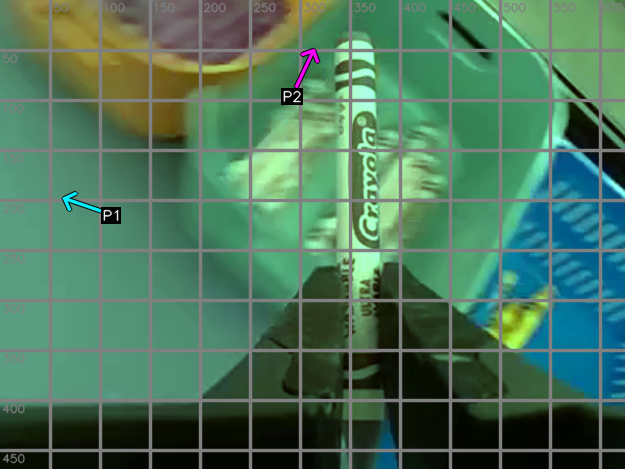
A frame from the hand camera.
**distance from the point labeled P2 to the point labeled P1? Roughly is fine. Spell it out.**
One hundred twenty-two millimetres.

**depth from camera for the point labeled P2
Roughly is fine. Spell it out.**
Two hundred forty-one millimetres.

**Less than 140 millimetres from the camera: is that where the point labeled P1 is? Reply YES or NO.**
NO.

